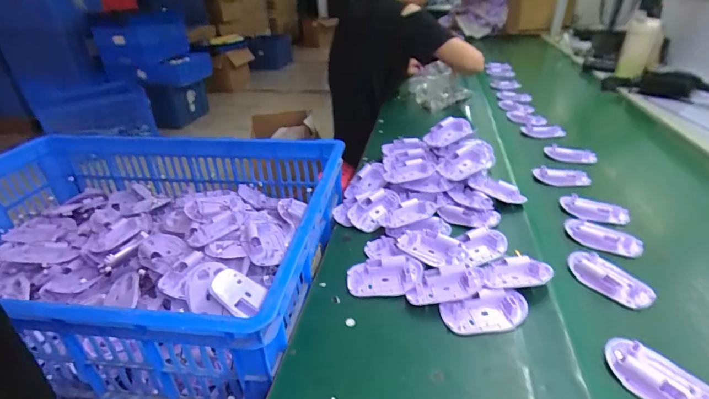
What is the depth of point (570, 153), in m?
0.780
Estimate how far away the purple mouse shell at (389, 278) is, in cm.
49.9
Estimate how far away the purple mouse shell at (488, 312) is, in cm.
44.4
